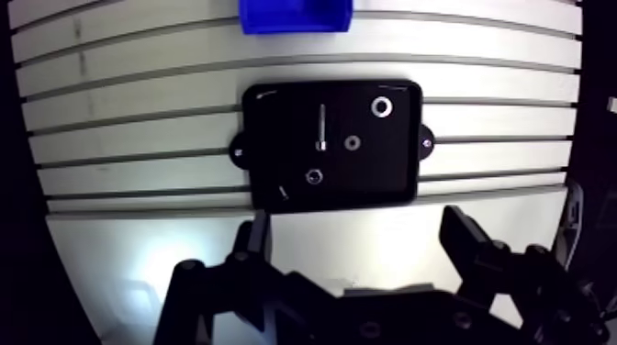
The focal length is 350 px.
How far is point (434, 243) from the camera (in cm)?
45.3
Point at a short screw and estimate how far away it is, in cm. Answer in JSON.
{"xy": [283, 191], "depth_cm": 42.0}
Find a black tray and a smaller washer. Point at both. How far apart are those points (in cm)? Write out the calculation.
Black tray: pixel (390, 170), depth ~ 41.5 cm
Smaller washer: pixel (352, 142), depth ~ 40.2 cm
Difference across the image ~ 5.9 cm
Depth difference = 41.5 - 40.2 = 1.3 cm
Distance = sqrt(difference across the image**2 + depth difference**2) = sqrt(5.9**2 + 1.3**2) = 6.0 cm
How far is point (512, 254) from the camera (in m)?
0.121
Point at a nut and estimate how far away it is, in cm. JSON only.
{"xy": [315, 176], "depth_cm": 41.5}
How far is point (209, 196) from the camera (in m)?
0.434
